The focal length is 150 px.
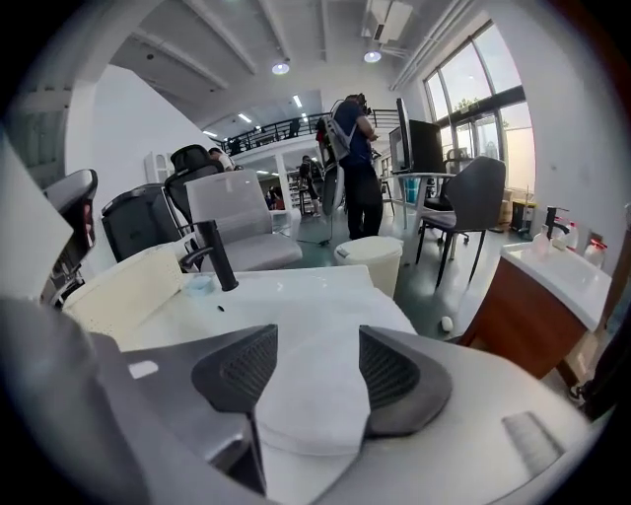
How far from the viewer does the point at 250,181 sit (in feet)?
3.00

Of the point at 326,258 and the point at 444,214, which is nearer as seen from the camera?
the point at 444,214

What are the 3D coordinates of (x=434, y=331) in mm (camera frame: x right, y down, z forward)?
(635, 420, 595)

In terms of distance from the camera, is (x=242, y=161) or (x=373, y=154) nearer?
(x=373, y=154)

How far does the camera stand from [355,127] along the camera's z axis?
987 millimetres

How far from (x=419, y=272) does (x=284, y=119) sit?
726.5cm

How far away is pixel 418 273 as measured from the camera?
106.1cm

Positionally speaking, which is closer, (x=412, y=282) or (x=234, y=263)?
(x=234, y=263)

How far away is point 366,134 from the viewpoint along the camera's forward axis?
1.01m

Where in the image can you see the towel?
(310, 403)

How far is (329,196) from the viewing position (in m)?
1.37

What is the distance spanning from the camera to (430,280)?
0.95 metres

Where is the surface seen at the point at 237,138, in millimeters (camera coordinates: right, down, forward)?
(-3384, -5055, 5245)

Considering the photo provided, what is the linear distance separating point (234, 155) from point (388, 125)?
6617mm

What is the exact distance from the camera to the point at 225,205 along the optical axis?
2.746 feet

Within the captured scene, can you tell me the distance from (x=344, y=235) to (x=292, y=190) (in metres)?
4.82

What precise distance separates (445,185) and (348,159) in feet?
4.48

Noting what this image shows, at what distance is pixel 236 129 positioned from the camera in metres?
5.10
